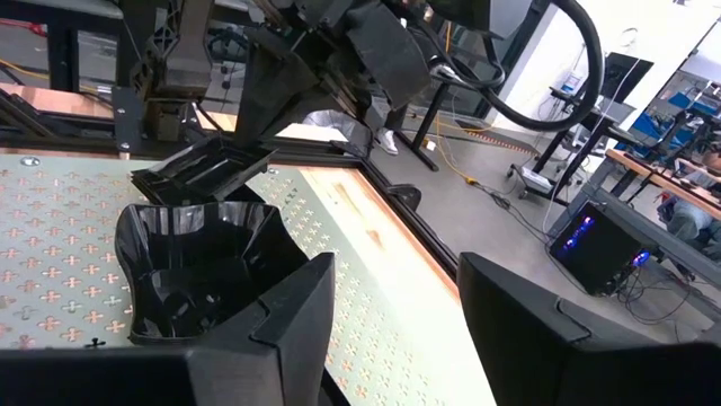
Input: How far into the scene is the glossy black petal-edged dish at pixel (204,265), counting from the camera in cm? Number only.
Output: 22.3
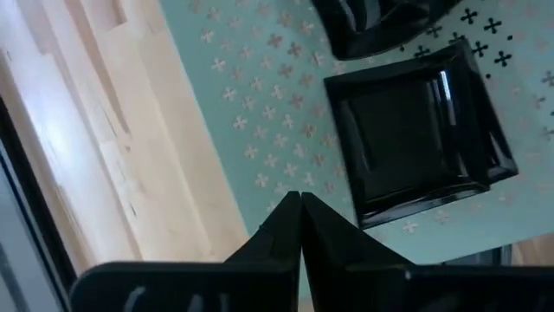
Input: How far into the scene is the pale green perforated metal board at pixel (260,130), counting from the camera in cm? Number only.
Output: 14.6
